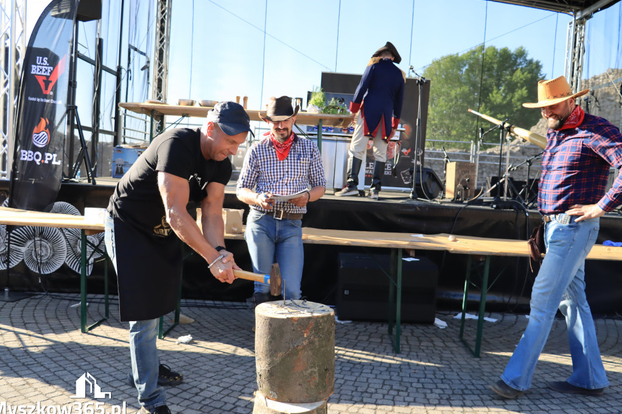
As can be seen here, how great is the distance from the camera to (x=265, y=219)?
3.35 m

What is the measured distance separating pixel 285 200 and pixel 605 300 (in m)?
4.16

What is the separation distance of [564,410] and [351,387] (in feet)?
4.47

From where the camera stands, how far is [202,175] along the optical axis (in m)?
2.46

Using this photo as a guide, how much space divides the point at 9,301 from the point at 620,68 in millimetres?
11068

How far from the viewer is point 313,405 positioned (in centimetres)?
206

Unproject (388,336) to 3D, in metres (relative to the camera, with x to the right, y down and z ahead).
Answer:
(0.72, 1.21, 4.37)

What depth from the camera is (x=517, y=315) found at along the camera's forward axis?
207 inches

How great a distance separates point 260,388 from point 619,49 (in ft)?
34.1

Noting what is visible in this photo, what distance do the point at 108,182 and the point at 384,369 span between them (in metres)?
4.08

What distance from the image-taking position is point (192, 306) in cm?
515

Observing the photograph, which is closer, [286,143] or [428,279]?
[286,143]

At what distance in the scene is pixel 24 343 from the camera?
3.80m

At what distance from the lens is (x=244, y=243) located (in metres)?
5.22

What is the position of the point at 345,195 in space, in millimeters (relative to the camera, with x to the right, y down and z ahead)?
(431, -138, 5779)

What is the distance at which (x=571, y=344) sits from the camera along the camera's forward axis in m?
3.20

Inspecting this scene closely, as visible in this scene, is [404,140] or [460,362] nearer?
[460,362]

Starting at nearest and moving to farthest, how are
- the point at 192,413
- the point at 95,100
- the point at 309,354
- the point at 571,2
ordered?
the point at 309,354
the point at 192,413
the point at 95,100
the point at 571,2

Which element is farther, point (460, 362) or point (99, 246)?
point (99, 246)

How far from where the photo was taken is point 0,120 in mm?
5586

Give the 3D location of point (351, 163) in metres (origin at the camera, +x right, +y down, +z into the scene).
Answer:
(0.52, -0.55, 6.00)

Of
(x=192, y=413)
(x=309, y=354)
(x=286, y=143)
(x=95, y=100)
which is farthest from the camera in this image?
(x=95, y=100)

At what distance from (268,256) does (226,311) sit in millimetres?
1946
